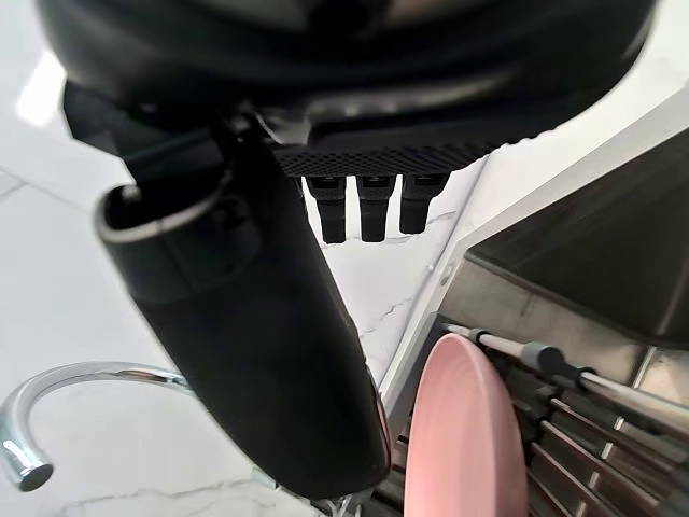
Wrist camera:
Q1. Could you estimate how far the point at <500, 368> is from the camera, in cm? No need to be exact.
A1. about 20 centimetres

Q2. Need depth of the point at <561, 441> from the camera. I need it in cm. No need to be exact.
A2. about 20 centimetres

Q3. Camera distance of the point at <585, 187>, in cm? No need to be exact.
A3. about 13 centimetres

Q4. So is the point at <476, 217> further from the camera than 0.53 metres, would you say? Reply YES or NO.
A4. NO

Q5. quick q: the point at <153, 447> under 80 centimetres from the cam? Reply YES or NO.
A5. YES

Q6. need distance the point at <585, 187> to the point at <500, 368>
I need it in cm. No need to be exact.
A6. about 11 centimetres

